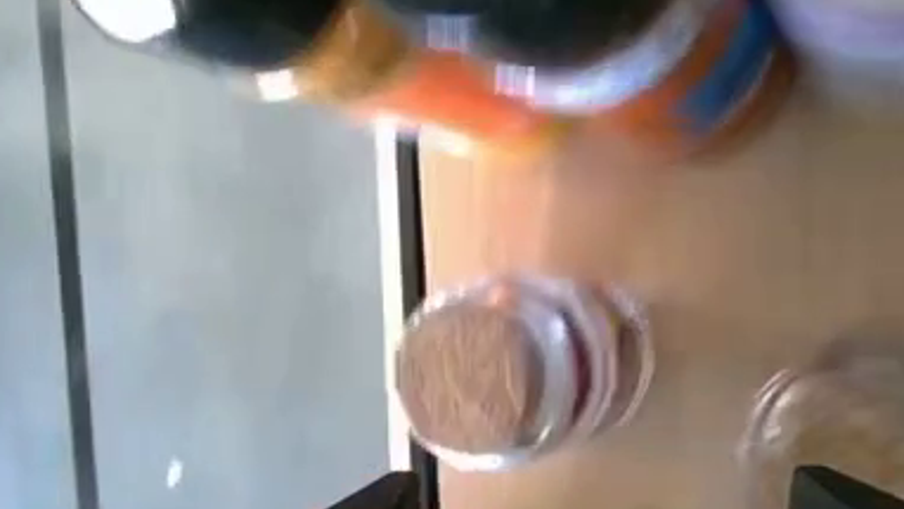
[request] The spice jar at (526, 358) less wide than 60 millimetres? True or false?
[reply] true
